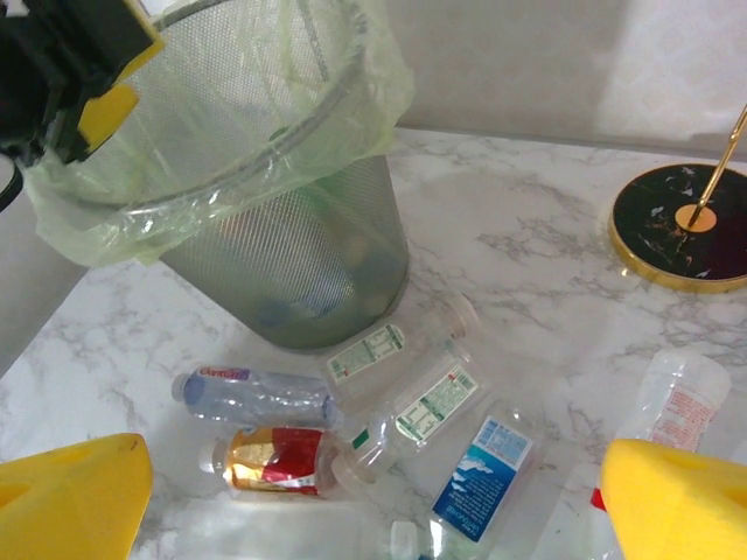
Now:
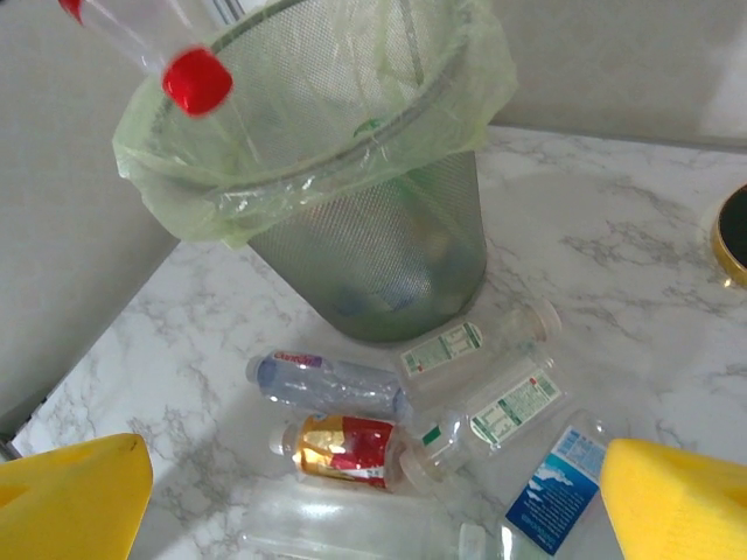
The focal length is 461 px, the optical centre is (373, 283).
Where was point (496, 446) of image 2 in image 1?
[422, 442]
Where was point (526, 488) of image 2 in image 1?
[451, 480]
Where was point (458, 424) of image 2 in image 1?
[384, 425]
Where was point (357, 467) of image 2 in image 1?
[288, 477]
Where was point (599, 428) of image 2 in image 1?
[516, 416]
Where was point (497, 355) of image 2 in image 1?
[420, 354]
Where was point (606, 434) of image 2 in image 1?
[522, 421]
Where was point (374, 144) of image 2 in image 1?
[275, 154]
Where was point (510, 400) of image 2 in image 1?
[432, 397]
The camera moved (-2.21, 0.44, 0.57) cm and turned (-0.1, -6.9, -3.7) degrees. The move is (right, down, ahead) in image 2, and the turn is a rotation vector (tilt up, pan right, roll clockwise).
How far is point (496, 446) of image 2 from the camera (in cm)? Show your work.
Match in image 1: (422, 442)
Lens distortion: small
Corrected for the turn = (422, 442) rotated by (0.1, 6.9, 3.7) degrees = (468, 449)
Disparity in x = 468 - 496 = -28 px
Pixels from centre = 468 - 373 = 95 px
Depth = (focal length * move right - pixels from centre * move ahead) / disparity = (461 * (-2.21) - 95 * 0.57) / (-28) = (-1018.81 - 54.15) / (-28) = -1072.96 / (-28) = 38.3 cm
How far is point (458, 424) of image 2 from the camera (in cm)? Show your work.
Match in image 1: (384, 425)
Lens distortion: small
Corrected for the turn = (384, 425) rotated by (0.1, 6.9, 3.7) degrees = (431, 428)
Disparity in x = 431 - 458 = -27 px
Pixels from centre = 431 - 373 = 58 px
Depth = (focal length * move right - pixels from centre * move ahead) / disparity = (461 * (-2.21) - 58 * 0.57) / (-27) = (-1018.81 - 33.06) / (-27) = -1051.87 / (-27) = 39.0 cm
